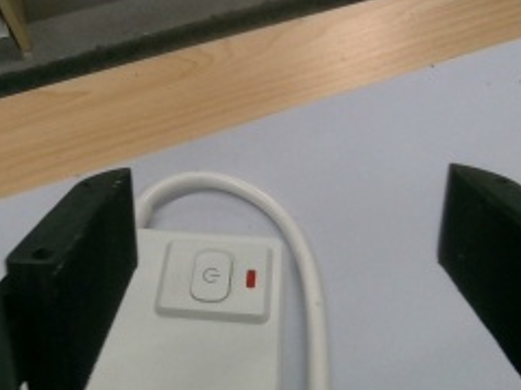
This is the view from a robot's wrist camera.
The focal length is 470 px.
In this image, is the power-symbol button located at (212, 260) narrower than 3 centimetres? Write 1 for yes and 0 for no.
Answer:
1
